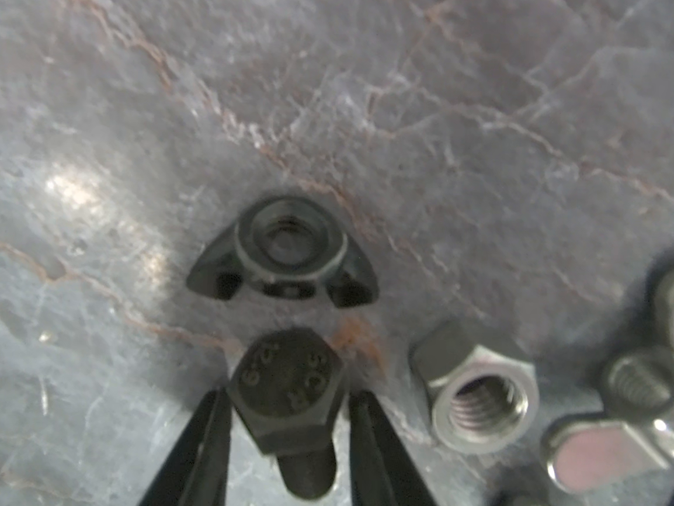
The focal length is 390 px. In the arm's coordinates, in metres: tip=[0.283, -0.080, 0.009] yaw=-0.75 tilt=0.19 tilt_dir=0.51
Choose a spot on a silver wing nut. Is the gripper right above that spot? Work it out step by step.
Silver wing nut: pixel (652, 412)
Going straight down, the gripper lands at: (284, 416)
Offset right in the picture ≈ 0.078 m
Offset up in the picture ≈ 0.010 m
Picture right, in the arm's axes = (cos(yaw), sin(yaw)) = (cos(-0.75), sin(-0.75)) = (0.732, -0.682)
Picture up, in the arm's axes = (-sin(yaw), cos(yaw)) = (0.682, 0.732)
Move = offset right · picture right + offset up · picture up = 0.078 · (0.732, -0.682) + 0.010 · (0.682, 0.732) = (0.064, -0.046) m
Target = tip + move = (0.283, -0.080) + (0.064, -0.046) = (0.347, -0.126) m
Distance to move = √(0.064² + (-0.046)²) = 0.079 m
Lined up (within 0.02 m)? 0.079 ≥ 0.02, so no
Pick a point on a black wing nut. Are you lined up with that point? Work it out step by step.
Black wing nut: pixel (281, 255)
Going straight down, the gripper lands at: (284, 416)
Offset right in the picture ≈ 0.000 m
Offset up in the picture ≈ 0.045 m
Picture right, in the arm's axes = (cos(yaw), sin(yaw)) = (cos(-0.75), sin(-0.75)) = (0.732, -0.682)
Picture up, in the arm's axes = (-sin(yaw), cos(yaw)) = (0.682, 0.732)
Move = offset right · picture right + offset up · picture up = 0.000 · (0.732, -0.682) + 0.045 · (0.682, 0.732) = (0.031, 0.033) m
Target = tip + move = (0.283, -0.080) + (0.031, 0.033) = (0.314, -0.047) m
Distance to move = √(0.031² + 0.033²) = 0.045 m
Lined up (within 0.02 m)? 0.045 ≥ 0.02, so no
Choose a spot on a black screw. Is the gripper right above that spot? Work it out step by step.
Black screw: pixel (290, 424)
Going straight down, the gripper lands at: (284, 416)
Offset right in the picture ≈ 0.001 m
Offset up in the picture ≈ 0.012 m (measured in the arm's xy plane; from this camera angle, the point appears below the landing spot)
Picture right, in the arm's axes = (cos(yaw), sin(yaw)) = (cos(-0.75), sin(-0.75)) = (0.732, -0.682)
Picture up, in the arm's axes = (-sin(yaw), cos(yaw)) = (0.682, 0.732)
Move = offset right · picture right + offset up · picture up = 0.001 · (0.732, -0.682) + 0.012 · (0.682, 0.732) = (0.009, 0.008) m
Target = tip + move = (0.283, -0.080) + (0.009, 0.008) = (0.292, -0.072) m
Distance to move = √(0.009² + 0.008²) = 0.012 m
Lined up (within 0.02 m)? 0.012 < 0.02, so yes
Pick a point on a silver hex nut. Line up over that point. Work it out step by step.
Silver hex nut: pixel (479, 400)
Going straight down, the gripper lands at: (284, 416)
Offset right in the picture ≈ 0.044 m
Offset up in the picture ≈ 0.008 m
Picture right, in the arm's axes = (cos(yaw), sin(yaw)) = (cos(-0.75), sin(-0.75)) = (0.732, -0.682)
Picture up, in the arm's axes = (-sin(yaw), cos(yaw)) = (0.682, 0.732)
Move = offset right · picture right + offset up · picture up = 0.044 · (0.732, -0.682) + 0.008 · (0.682, 0.732) = (0.038, -0.024) m
Target = tip + move = (0.283, -0.080) + (0.038, -0.024) = (0.321, -0.104) m
Distance to move = √(0.038² + (-0.024)²) = 0.045 m
Lined up to begin with (within 0.02 m)? 0.045 ≥ 0.02, so no
